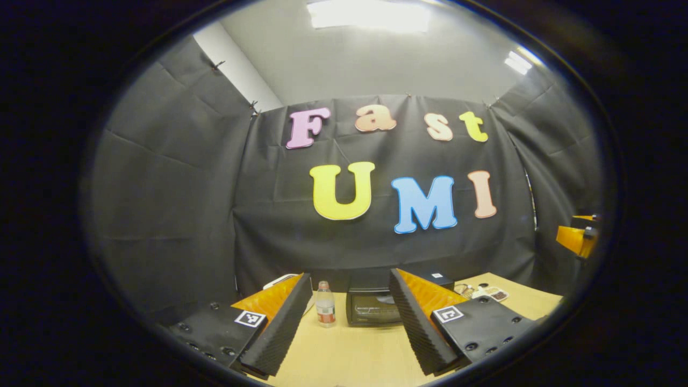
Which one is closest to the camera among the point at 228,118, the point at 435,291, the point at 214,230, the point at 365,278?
the point at 435,291

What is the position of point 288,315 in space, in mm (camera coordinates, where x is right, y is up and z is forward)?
(-34, -83, 78)

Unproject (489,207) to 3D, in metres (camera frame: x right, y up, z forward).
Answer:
(0.927, -0.075, 0.803)

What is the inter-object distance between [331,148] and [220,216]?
799mm

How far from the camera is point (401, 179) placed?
89.7 centimetres

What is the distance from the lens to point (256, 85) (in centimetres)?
140.8

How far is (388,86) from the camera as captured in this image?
175.4 centimetres

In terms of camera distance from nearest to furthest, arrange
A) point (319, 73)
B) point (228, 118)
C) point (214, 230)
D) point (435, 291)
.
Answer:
point (435, 291) < point (214, 230) < point (228, 118) < point (319, 73)

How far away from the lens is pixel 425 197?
87.4 cm

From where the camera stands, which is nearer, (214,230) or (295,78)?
(214,230)

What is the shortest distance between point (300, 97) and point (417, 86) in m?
1.64

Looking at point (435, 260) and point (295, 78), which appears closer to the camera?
point (435, 260)

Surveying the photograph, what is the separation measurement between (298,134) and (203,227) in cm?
88.2

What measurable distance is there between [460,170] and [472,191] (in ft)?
0.54

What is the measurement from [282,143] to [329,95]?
1.57m

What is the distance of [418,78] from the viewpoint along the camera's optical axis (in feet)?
4.84

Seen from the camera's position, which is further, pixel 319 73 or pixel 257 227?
pixel 319 73

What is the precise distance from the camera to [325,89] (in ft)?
6.28

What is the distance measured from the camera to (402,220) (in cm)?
86.2

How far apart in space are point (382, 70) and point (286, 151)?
1.71 m

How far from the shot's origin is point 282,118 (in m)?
1.13

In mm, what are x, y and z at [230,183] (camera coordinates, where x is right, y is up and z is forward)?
(-697, 97, 892)

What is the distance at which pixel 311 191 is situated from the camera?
0.94m
